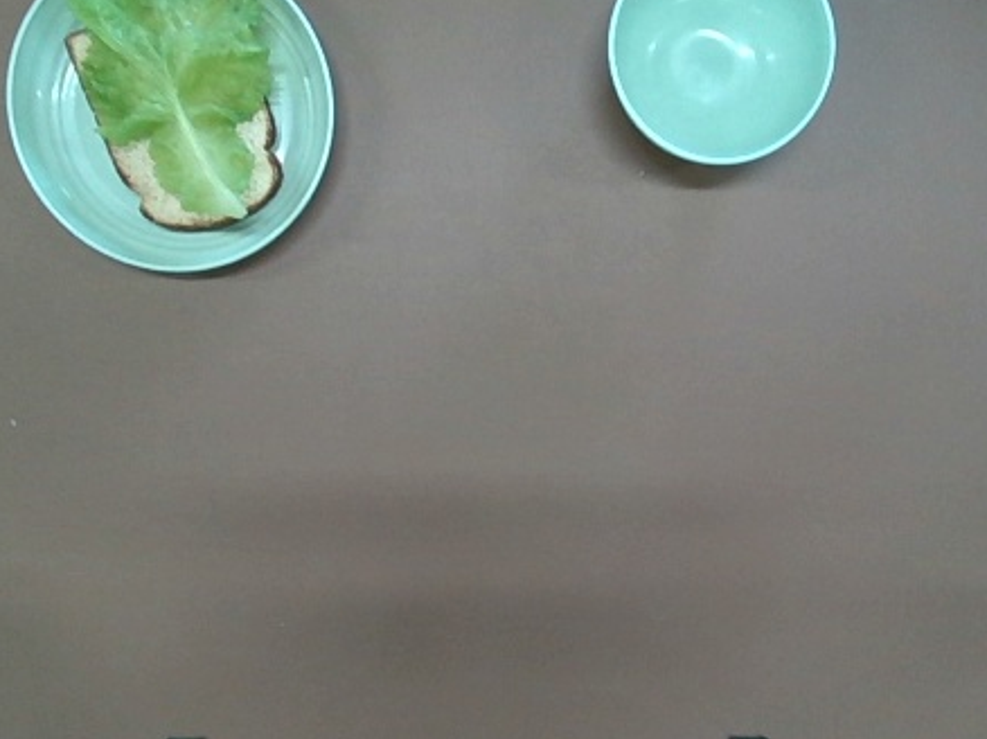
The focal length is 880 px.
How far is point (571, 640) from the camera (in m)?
0.61
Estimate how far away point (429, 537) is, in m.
0.60
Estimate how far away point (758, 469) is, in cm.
59.8
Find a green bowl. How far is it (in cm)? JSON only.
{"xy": [722, 28], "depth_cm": 54.3}
